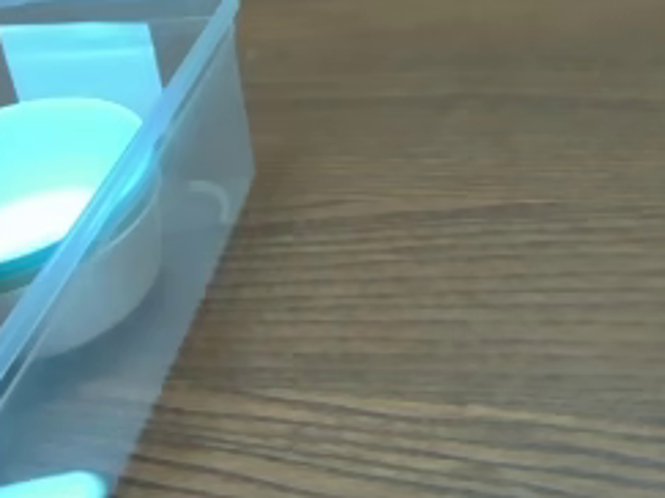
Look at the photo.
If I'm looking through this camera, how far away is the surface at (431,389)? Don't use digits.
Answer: Three hundred twenty-six millimetres.
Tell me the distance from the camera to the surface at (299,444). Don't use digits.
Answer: Three hundred seventeen millimetres.
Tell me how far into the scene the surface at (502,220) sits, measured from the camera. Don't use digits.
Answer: Three hundred ninety-six millimetres.
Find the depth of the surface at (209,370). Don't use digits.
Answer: Three hundred fifty-two millimetres.
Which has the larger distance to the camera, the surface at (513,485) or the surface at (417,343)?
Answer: The surface at (417,343).
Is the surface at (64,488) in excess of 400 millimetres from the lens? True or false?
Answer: False.
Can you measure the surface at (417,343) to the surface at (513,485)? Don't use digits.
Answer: Seventy-four millimetres.
